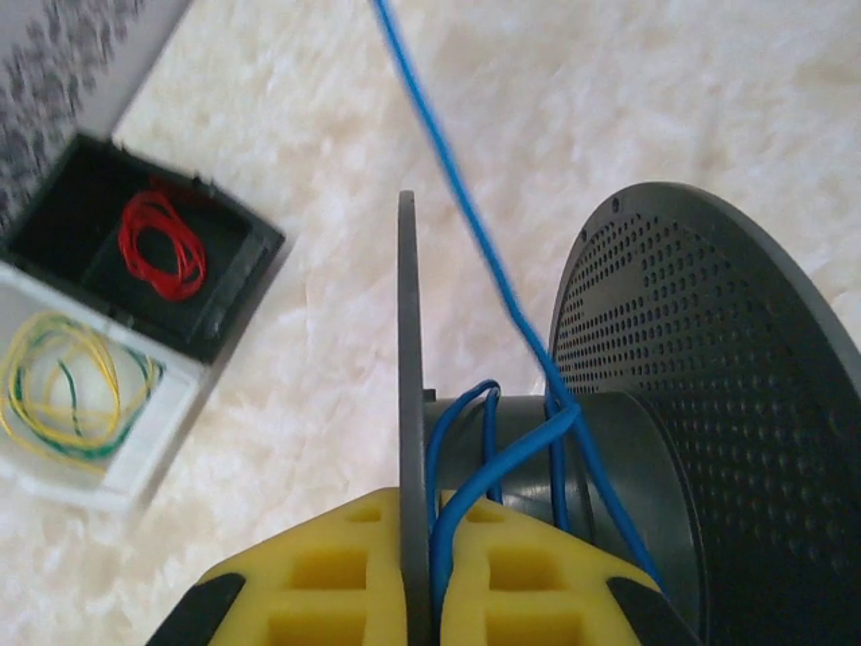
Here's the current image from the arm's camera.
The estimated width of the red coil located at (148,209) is 6.2 centimetres.
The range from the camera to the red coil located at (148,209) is 46.5 centimetres.
